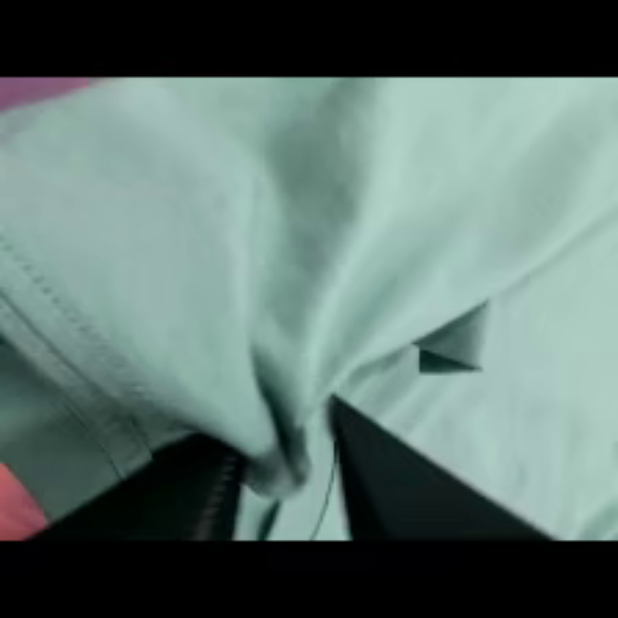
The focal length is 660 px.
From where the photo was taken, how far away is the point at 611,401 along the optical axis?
333 millimetres

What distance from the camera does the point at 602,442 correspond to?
1.117ft

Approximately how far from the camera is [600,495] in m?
0.354

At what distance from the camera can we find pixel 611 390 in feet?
1.084
